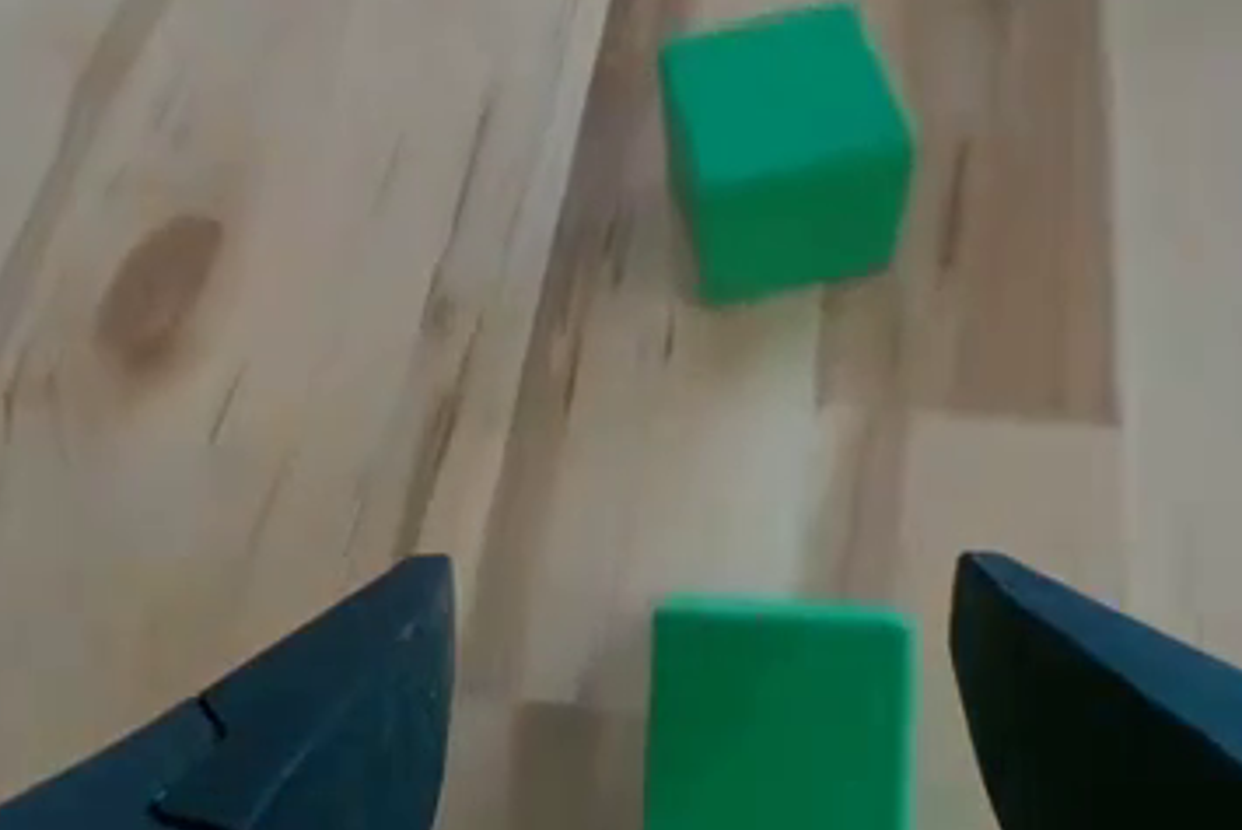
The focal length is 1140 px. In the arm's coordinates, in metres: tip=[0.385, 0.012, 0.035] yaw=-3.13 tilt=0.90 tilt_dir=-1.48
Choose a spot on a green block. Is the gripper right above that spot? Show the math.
Green block: at (774, 800)
Spot straight below the gripper: (724, 671)
Error right in the picture: about 0.005 m
Error up in the picture: about -0.013 m
Picture right, in the arm's axes = (cos(yaw), sin(yaw)) = (cos(-3.13), sin(-3.13)) = (-1.000, -0.012)
Picture up, in the arm's axes = (-sin(yaw), cos(yaw)) = (0.012, -1.000)
Move = error right * picture right + error up * picture up = 0.005 * (-1.000, -0.012) + (-0.013) * (0.012, -1.000) = (-0.005, 0.013) m
Target = tip + move = (0.385, 0.012) + (-0.005, 0.013) = (0.380, 0.025) m
Length of the move = sqrt((-0.005)^2 + 0.013^2) = 0.014 m
Lined up (within 0.02 m)? 0.014 < 0.02, so yes
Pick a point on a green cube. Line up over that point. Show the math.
Green cube: at (788, 145)
Spot straight below the gripper: (724, 671)
Error right in the picture: about 0.013 m
Error up in the picture: about 0.070 m
Picture right, in the arm's axes = (cos(yaw), sin(yaw)) = (cos(-3.13), sin(-3.13)) = (-1.000, -0.012)
Picture up, in the arm's axes = (-sin(yaw), cos(yaw)) = (0.012, -1.000)
Move = error right * picture right + error up * picture up = 0.013 * (-1.000, -0.012) + 0.070 * (0.012, -1.000) = (-0.012, -0.070) m
Target = tip + move = (0.385, 0.012) + (-0.012, -0.070) = (0.373, -0.058) m
Length of the move = sqrt((-0.012)^2 + (-0.070)^2) = 0.071 m
Lined up to begin with (within 0.02 m)? 0.071 >= 0.02, so no
